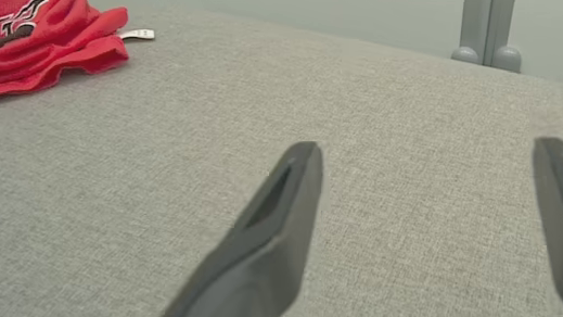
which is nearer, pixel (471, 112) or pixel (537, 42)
Pixel (471, 112)
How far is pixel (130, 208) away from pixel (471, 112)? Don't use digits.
Twenty-one centimetres
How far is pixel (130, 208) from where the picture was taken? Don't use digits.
Twenty-nine centimetres
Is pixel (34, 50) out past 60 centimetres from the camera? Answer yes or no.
No
